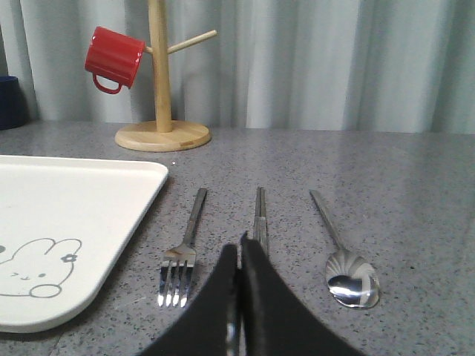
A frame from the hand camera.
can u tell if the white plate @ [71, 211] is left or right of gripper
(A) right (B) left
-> B
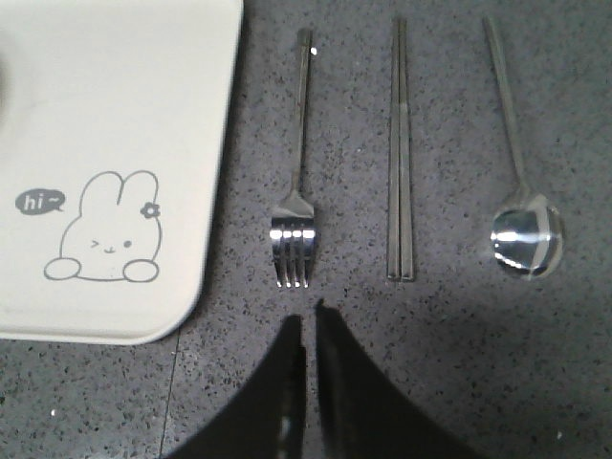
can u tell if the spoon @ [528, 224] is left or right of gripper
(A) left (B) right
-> B
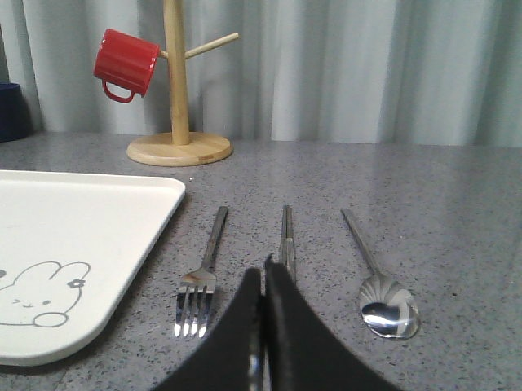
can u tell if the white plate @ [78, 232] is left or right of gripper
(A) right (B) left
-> B
